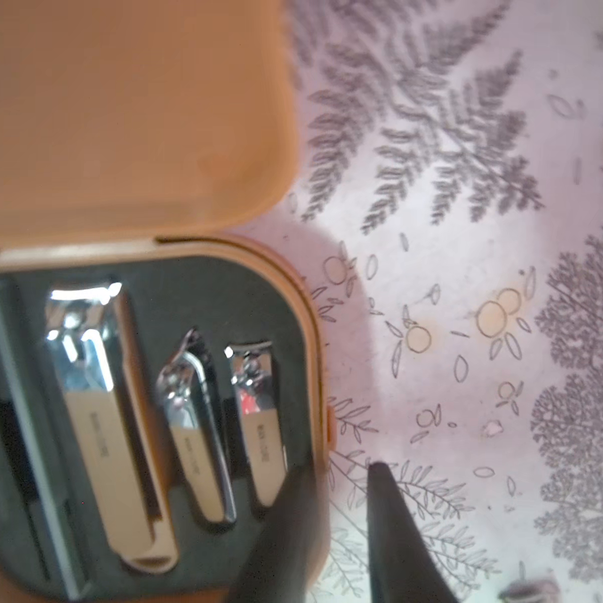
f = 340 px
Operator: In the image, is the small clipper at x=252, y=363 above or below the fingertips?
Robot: above
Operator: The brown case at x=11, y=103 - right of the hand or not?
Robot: no
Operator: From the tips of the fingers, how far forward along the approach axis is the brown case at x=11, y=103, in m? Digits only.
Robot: 0.029
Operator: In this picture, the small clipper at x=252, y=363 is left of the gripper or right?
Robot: left
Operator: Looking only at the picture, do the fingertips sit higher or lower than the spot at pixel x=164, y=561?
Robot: higher
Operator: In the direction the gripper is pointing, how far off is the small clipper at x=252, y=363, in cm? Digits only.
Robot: 1.8
